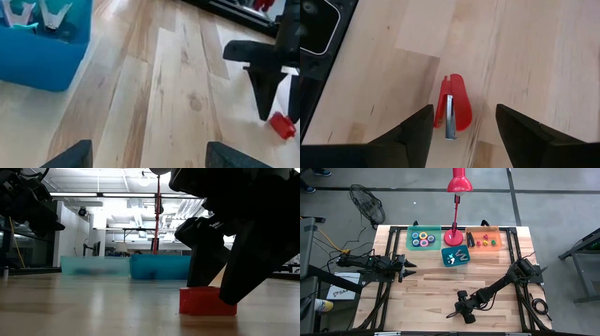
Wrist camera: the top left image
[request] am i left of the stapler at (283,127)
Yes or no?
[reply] Yes
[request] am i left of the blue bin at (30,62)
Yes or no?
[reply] No
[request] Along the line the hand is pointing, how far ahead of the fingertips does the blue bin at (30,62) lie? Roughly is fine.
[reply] About 0.19 metres.
